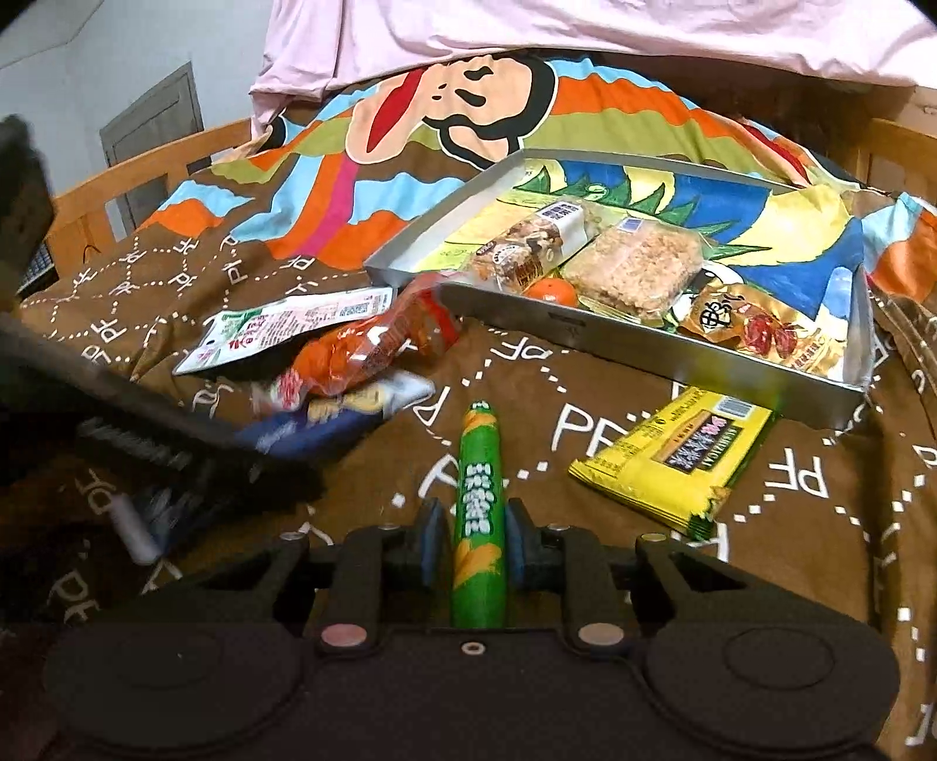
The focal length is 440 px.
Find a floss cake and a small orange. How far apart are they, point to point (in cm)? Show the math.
Floss cake: at (638, 263), depth ≈ 27.0 cm
Small orange: at (554, 290), depth ≈ 26.1 cm
Gap across the image ≈ 6.6 cm
Depth gap = 27.0 - 26.1 = 0.9 cm
Total distance = √(gap across the image² + depth gap²) = √(6.6² + 0.9²) = 6.7 cm
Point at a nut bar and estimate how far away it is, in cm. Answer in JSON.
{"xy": [527, 246], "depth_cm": 29.7}
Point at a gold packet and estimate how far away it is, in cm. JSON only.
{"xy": [755, 330], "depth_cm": 20.9}
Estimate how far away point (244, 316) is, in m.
0.30
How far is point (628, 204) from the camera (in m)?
0.37
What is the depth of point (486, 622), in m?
0.10
